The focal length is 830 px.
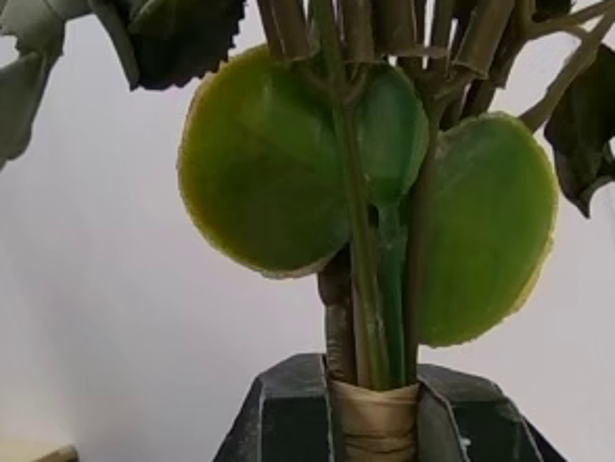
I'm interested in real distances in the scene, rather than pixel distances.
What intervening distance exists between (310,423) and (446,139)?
37 mm

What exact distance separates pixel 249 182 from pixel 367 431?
0.030 meters

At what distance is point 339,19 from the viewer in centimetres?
9.3

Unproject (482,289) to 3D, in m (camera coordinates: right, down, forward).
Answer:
(0.020, 0.007, 0.096)

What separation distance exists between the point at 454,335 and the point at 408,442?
1.5 centimetres

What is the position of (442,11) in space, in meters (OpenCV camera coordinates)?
(0.015, -0.023, 0.091)

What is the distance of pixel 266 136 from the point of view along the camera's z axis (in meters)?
0.092

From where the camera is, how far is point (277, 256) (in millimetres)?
94

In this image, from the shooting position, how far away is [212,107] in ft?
0.307

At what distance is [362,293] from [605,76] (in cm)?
5.0

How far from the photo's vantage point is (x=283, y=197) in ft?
0.302

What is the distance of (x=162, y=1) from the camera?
90 millimetres

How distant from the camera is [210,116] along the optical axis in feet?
0.308

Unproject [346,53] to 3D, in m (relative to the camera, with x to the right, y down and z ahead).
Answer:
(0.004, -0.019, 0.092)

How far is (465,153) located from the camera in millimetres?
95

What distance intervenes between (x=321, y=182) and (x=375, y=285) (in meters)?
0.013

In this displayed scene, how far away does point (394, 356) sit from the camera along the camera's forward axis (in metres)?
0.091
